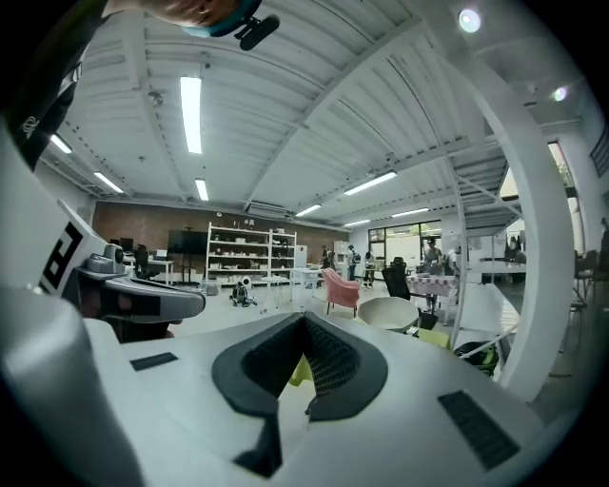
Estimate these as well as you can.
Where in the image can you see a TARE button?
This photo doesn't show any TARE button.
Verify: the spot at pixel (272,259) has smaller depth from the camera than the spot at pixel (222,169).
Nope
Give the pixel coordinates of the pink chair.
(341,288)
